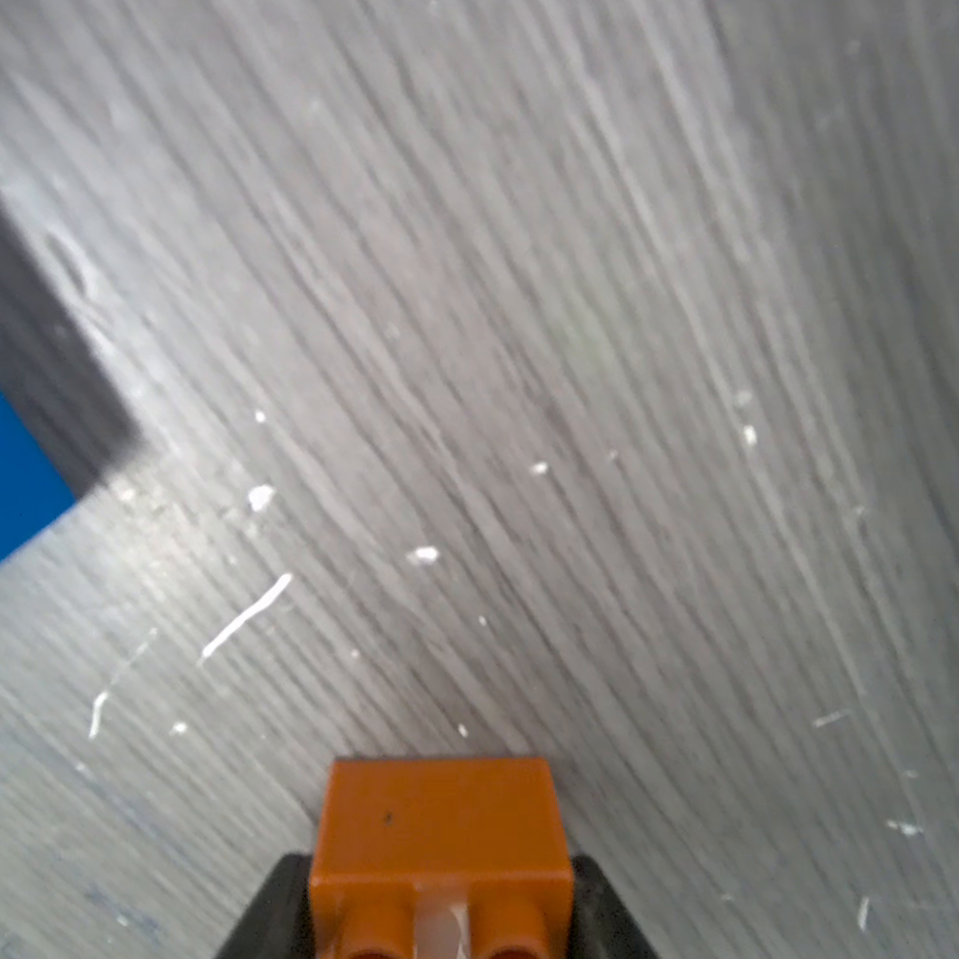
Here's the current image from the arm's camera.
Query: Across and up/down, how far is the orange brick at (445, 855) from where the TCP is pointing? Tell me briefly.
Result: Approximately 0.3 cm to the left and 1.7 cm up.
